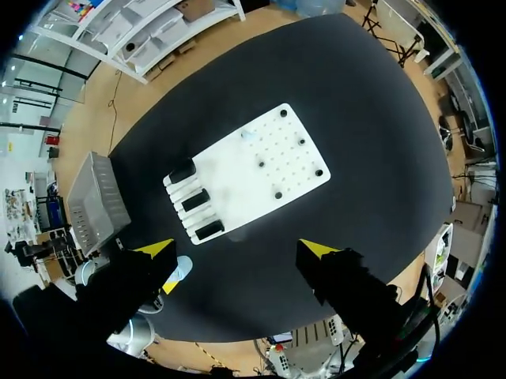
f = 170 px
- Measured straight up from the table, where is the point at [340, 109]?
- 0.000 metres
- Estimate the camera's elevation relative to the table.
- 0.296 metres
